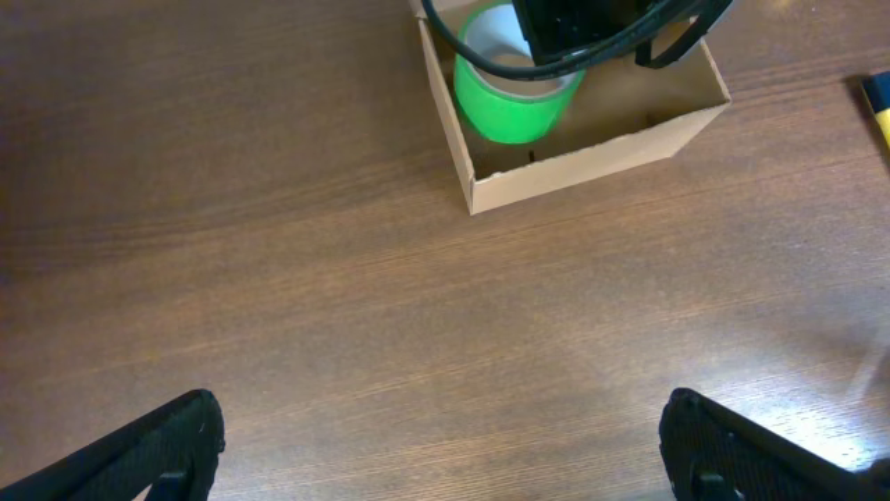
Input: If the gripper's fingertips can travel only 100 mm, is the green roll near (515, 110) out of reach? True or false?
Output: True.
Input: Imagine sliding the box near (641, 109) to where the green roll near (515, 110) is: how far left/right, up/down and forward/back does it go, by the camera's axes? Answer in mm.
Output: Left 131 mm, down 26 mm, back 76 mm.
